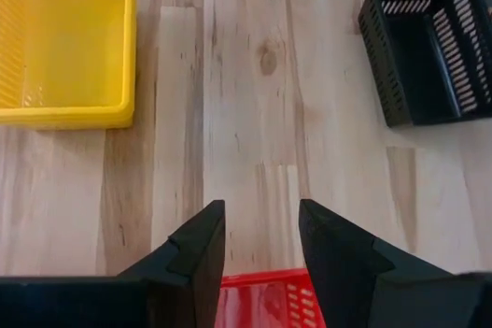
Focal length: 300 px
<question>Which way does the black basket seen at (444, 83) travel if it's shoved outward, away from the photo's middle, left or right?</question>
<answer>right</answer>
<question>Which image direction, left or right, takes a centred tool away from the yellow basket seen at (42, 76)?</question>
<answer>right</answer>
